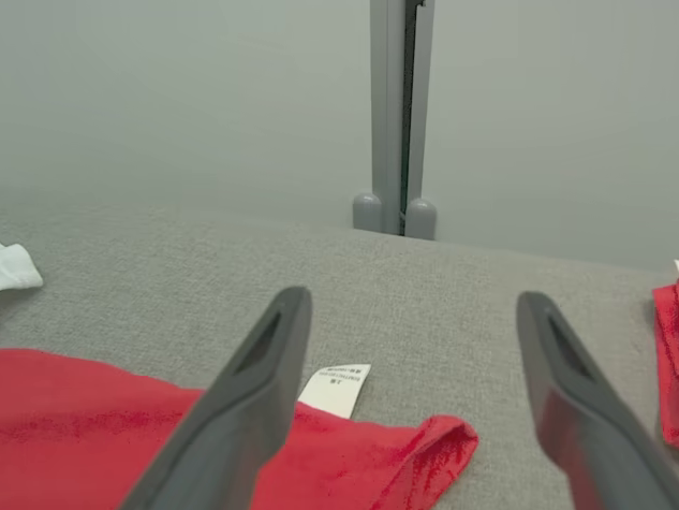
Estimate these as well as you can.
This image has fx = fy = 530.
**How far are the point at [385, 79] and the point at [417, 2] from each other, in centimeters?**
8.8

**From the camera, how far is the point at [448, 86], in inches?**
23.1

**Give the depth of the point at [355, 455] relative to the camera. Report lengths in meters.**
0.217

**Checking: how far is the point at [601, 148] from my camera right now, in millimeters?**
564

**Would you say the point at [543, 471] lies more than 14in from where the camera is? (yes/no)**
No

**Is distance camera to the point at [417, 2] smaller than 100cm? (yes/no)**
Yes

